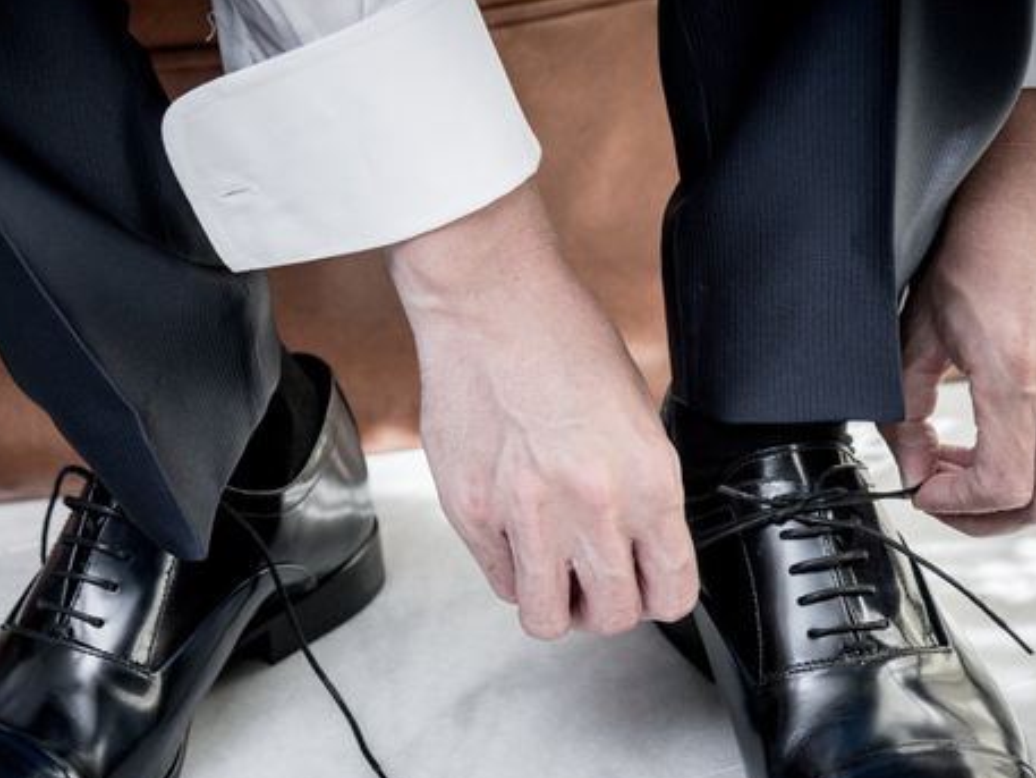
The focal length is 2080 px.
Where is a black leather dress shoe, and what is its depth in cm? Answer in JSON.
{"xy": [100, 686], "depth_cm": 74.1}
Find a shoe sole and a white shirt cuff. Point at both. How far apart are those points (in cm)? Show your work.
Shoe sole: pixel (255, 640), depth: about 84.0 cm
White shirt cuff: pixel (354, 137), depth: about 62.6 cm
Offset across the image: about 17.2 cm
Depth offset = 84.0 - 62.6 = 21.4 cm
Straight-line distance = sqrt(offset across the image^2 + depth offset^2) = sqrt(17.2^2 + 21.4^2) = 27.5 cm
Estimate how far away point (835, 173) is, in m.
0.677
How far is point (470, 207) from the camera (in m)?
0.634
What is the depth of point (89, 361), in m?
0.675
